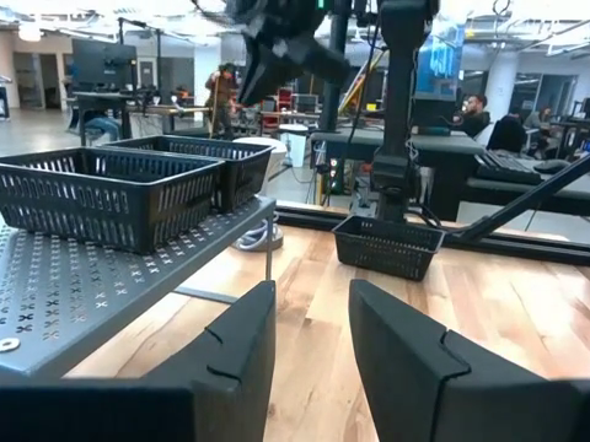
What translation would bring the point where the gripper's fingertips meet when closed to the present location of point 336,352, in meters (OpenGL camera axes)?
(0.036, -0.116, -0.300)

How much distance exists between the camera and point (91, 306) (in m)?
0.209

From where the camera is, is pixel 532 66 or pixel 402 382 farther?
pixel 532 66

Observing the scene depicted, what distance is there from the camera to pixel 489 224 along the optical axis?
0.706 meters

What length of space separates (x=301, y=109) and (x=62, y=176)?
4038mm

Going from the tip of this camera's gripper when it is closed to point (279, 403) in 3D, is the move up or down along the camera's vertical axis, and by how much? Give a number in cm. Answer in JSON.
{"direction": "down", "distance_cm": 13.5}

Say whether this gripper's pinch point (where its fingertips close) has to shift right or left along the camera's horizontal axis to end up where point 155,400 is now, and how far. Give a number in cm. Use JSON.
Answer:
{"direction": "left", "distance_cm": 1.8}

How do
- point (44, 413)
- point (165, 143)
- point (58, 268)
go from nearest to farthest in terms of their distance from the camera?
point (44, 413) < point (58, 268) < point (165, 143)

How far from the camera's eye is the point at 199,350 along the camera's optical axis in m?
0.065

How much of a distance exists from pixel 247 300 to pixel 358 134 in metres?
1.120

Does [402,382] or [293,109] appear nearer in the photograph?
[402,382]

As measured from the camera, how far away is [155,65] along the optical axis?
417.5 cm

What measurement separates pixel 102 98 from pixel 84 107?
0.184 m

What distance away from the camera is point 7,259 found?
252 mm

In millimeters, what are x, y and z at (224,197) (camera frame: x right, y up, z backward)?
(-66, 22, -368)

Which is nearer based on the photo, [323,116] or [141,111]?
[323,116]

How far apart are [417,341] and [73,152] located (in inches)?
15.52

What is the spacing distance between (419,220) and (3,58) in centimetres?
527.0

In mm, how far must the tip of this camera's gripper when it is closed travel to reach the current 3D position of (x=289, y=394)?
273

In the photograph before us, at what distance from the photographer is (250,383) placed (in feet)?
0.207

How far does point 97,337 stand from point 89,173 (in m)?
0.252

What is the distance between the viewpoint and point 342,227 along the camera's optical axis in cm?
65.4

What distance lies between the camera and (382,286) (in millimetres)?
563

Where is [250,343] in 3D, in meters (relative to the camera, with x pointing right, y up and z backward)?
(-0.008, -0.021, -0.069)

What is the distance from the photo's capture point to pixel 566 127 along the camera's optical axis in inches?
147.36

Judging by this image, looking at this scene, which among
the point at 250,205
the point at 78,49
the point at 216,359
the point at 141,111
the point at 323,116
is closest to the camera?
the point at 216,359

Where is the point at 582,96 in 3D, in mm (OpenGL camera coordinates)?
(2698, 1173, -3836)
